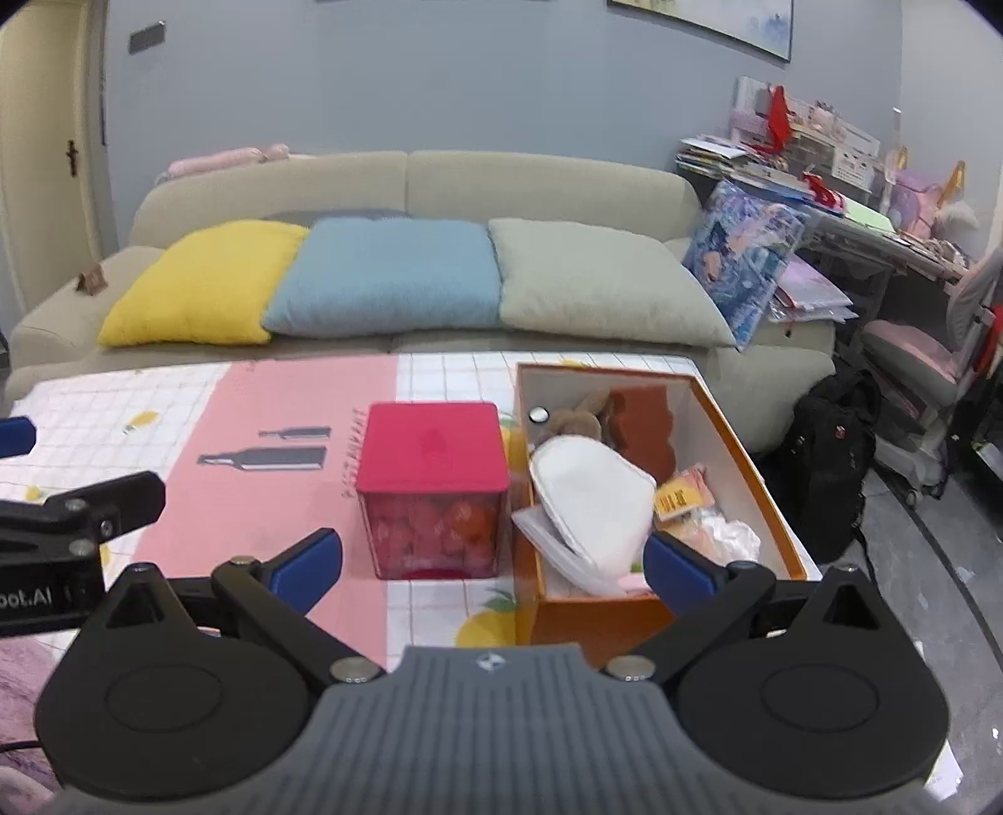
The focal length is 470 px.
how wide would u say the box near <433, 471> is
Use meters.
0.113 meters.

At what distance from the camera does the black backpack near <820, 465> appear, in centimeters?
80.3 centimeters.

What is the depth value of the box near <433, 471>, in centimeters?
36.1 centimeters.

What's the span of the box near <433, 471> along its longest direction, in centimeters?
15.9 centimeters.

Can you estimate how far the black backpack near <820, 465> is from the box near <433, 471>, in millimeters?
847 millimeters.

